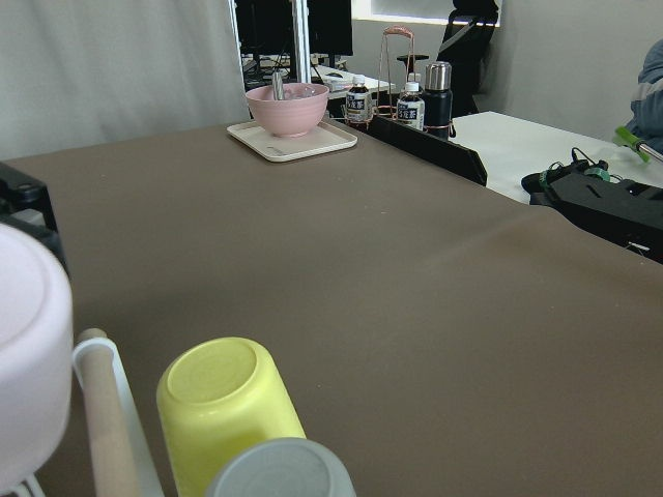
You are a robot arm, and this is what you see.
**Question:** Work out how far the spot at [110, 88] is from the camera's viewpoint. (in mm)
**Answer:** It's roughly 1610 mm from the lens.

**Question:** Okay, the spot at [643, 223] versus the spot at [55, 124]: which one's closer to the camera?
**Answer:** The spot at [643, 223], I think.

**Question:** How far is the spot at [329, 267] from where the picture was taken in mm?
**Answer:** It's about 615 mm away.

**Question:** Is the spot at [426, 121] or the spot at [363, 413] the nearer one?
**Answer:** Should be the spot at [363, 413].

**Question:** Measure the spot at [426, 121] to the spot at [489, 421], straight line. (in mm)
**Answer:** That's roughly 857 mm.

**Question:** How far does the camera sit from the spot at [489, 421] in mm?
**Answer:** Roughly 393 mm.

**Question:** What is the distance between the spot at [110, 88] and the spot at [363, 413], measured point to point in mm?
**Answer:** Looks like 1583 mm.

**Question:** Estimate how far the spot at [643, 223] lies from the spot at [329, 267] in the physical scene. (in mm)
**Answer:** roughly 424 mm

